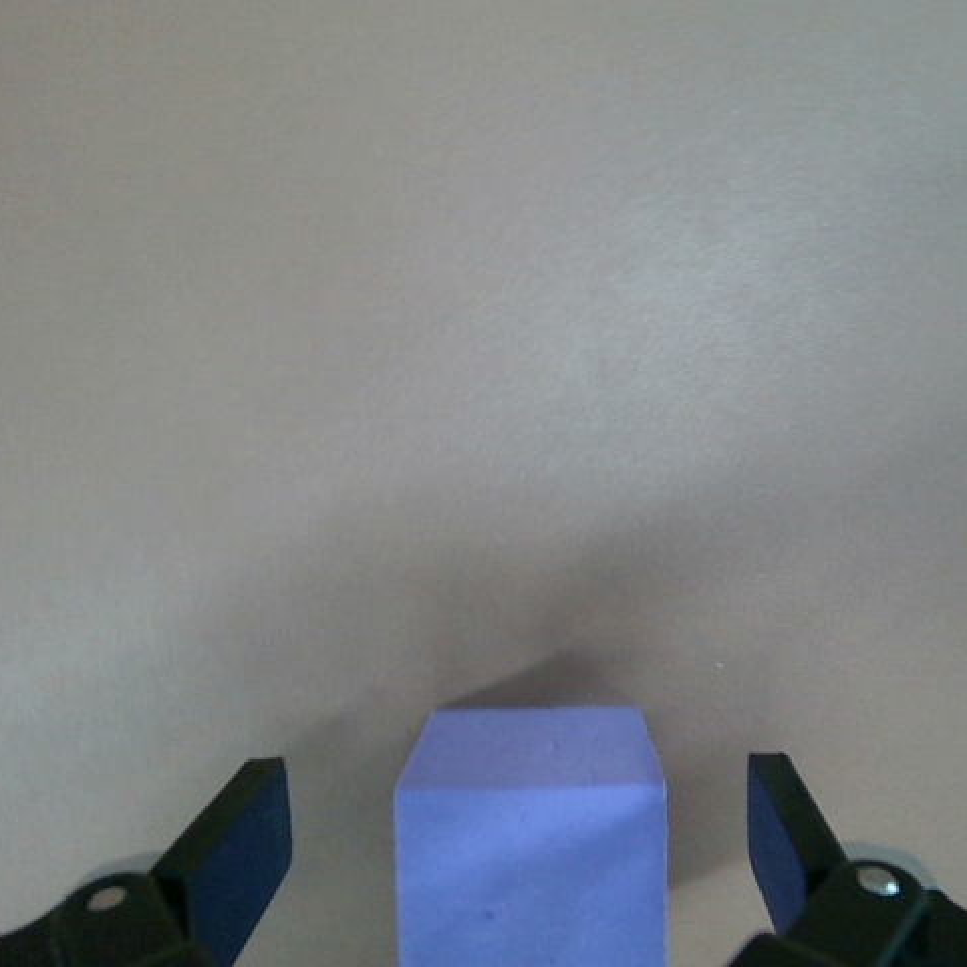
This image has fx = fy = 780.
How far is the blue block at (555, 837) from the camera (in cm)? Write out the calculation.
Real span ≈ 5.9 cm
Edge pixels: (395, 837), (665, 837)
Apparent span = 665 - 395 = 270 px
Distance from the camera = focal length · real span / apparent span = 780 · 5.9 / 270 = 17.0 cm
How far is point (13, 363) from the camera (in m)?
0.219
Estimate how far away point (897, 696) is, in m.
0.227
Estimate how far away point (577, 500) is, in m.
0.223
